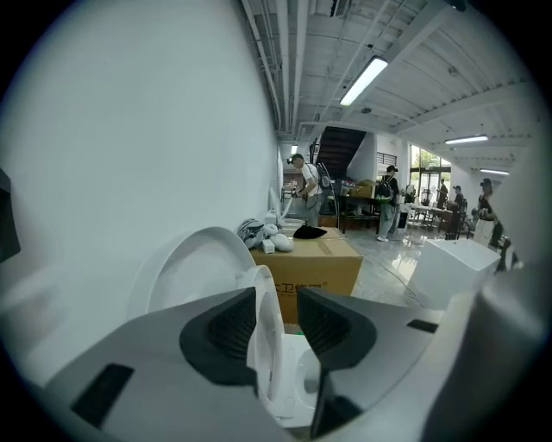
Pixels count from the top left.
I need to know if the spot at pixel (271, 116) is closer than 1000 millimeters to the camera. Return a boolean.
false
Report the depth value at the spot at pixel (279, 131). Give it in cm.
Its depth is about 347.2 centimeters.
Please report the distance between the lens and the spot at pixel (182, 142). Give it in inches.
It's roughly 13.5 inches from the lens.
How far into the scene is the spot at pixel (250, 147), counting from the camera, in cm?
113.6 centimeters, roughly.
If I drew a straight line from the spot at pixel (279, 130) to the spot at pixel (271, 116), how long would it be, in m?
About 1.056 meters apart.
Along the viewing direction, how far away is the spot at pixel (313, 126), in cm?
Approximately 330.3 centimeters.
